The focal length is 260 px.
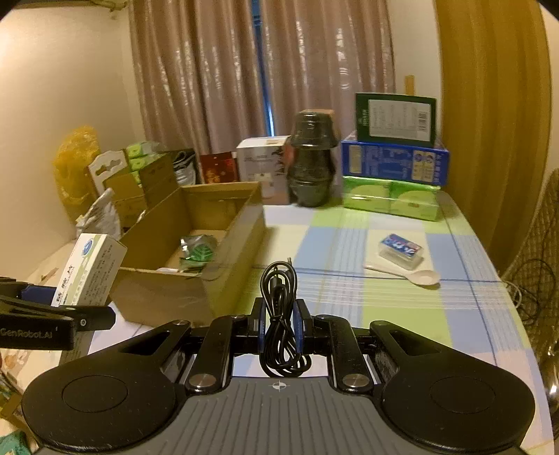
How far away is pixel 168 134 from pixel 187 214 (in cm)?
152.4

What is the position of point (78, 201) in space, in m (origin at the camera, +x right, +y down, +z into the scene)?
(-1.233, -0.256, 1.256)

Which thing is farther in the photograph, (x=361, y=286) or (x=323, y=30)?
(x=323, y=30)

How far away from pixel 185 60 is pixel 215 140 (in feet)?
2.117

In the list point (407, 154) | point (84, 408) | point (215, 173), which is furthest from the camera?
point (215, 173)

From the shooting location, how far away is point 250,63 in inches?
54.02

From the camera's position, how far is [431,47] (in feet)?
1.859

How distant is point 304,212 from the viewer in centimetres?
70.9

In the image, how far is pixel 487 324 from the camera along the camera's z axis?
321mm

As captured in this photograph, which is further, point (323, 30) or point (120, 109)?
point (120, 109)

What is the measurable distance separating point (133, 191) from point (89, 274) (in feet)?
3.961

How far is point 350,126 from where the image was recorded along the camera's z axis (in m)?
1.463

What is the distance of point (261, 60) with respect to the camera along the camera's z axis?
4.465 ft

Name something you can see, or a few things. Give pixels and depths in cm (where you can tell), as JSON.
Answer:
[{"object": "white carton", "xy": [260, 157], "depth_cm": 69.3}, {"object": "cardboard box", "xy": [174, 294], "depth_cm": 33.8}, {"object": "blue-labelled clear case", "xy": [401, 250]}, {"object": "white spoon", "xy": [419, 278], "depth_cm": 44.5}, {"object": "dark jar", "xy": [310, 160], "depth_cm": 65.7}, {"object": "coiled black cable", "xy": [279, 315]}]

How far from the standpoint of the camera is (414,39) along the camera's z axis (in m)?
0.713

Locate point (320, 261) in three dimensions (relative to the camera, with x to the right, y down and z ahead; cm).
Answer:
(8.6, 3.8, 52.6)

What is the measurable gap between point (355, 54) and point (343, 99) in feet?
0.997

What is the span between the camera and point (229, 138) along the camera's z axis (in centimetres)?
170.6
